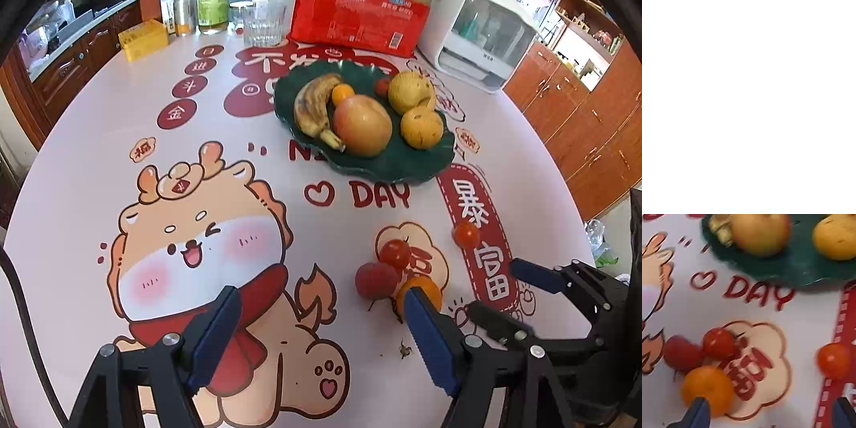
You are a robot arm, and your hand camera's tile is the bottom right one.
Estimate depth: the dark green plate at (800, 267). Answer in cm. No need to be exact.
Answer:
24cm
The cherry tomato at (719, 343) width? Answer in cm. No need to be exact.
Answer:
3cm
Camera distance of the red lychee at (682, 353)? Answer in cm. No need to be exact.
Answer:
18cm
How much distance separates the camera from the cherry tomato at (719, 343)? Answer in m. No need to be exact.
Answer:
0.19m
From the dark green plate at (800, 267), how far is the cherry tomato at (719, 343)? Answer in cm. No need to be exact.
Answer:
12cm
